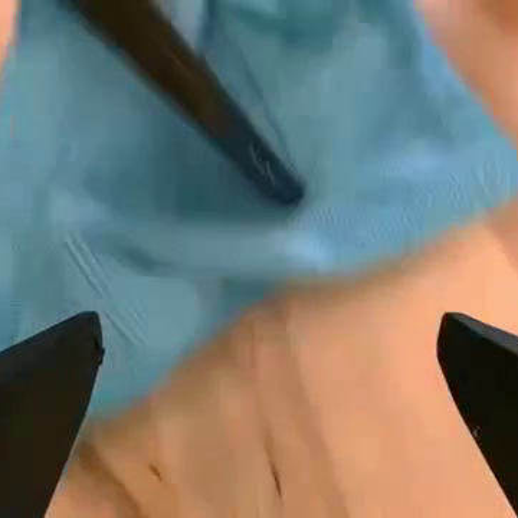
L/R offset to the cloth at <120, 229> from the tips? 5.8 cm to the left
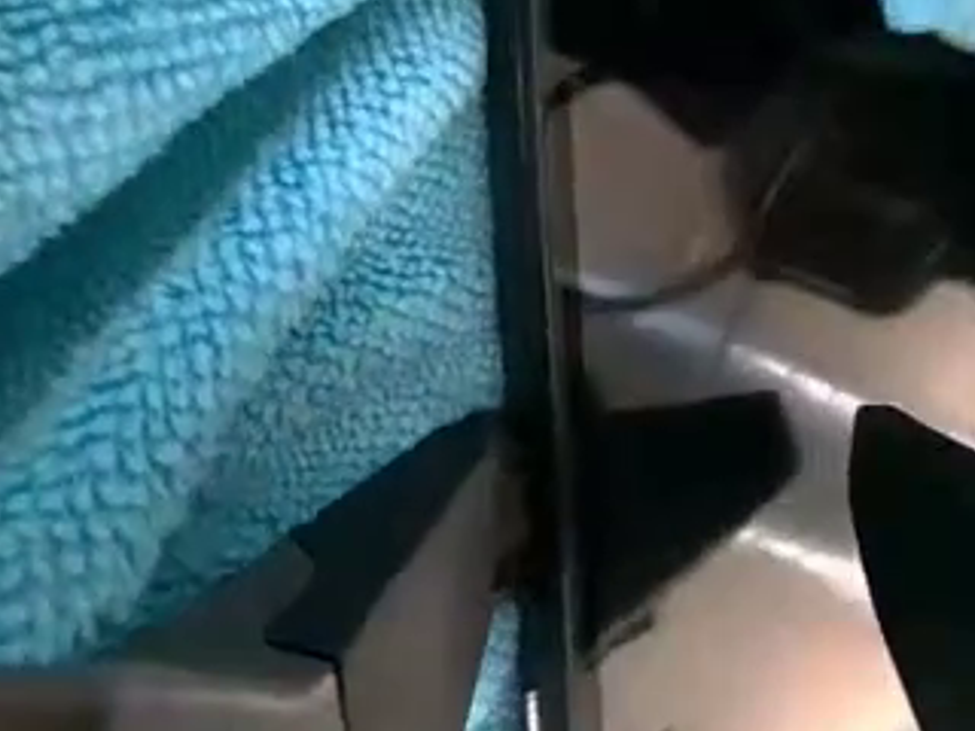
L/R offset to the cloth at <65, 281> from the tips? 5.1 cm to the left
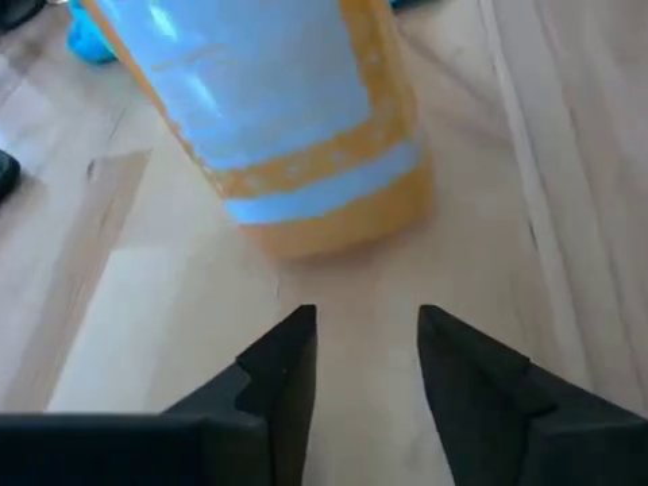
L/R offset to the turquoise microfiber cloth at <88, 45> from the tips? 19.8 cm to the left
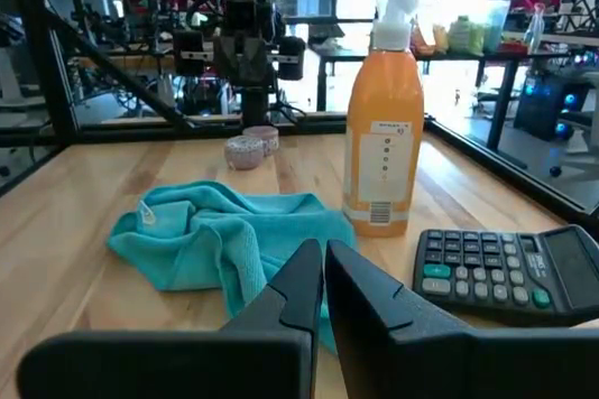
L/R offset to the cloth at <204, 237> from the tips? 9.6 cm to the left
